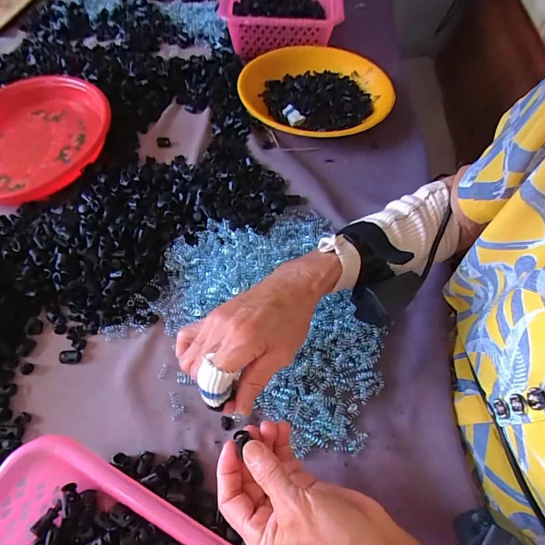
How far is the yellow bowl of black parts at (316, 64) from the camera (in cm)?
55.9
